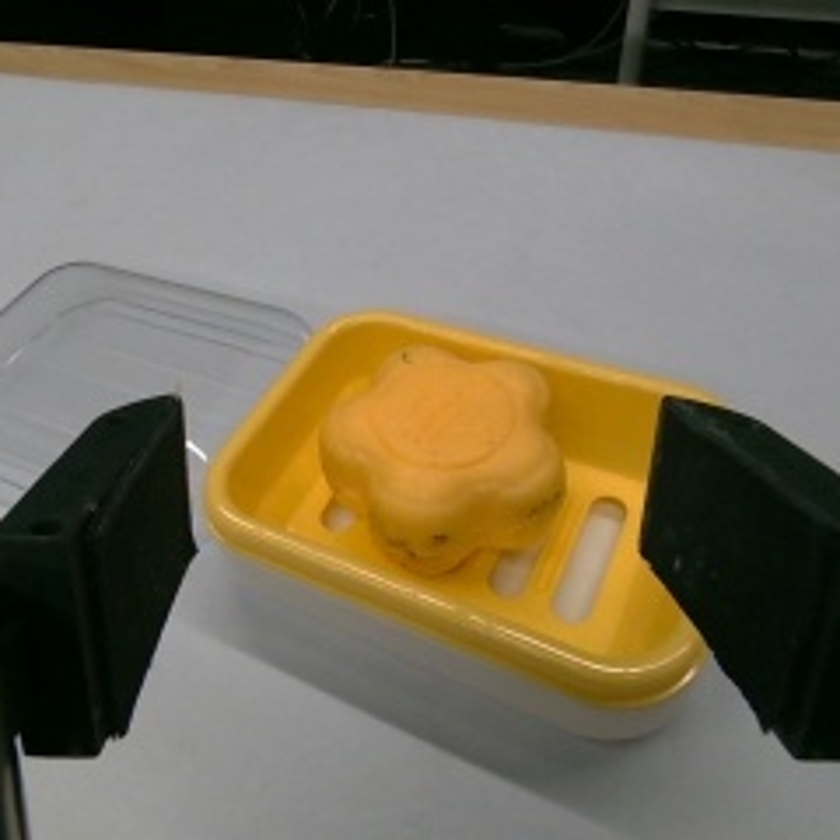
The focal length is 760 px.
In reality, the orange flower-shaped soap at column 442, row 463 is 0.06 meters wide.
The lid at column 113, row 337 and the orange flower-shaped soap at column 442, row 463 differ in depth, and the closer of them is the orange flower-shaped soap.
